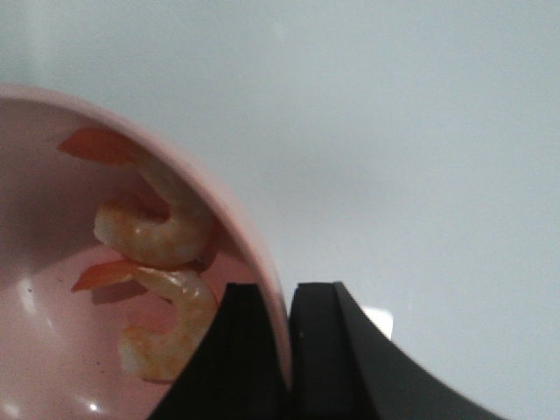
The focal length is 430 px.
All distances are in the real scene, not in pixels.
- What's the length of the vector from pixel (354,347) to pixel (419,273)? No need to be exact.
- Roughly 155 mm.
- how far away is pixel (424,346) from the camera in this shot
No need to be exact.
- Roughly 225 mm.
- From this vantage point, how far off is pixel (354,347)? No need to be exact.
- Roughly 80 mm.
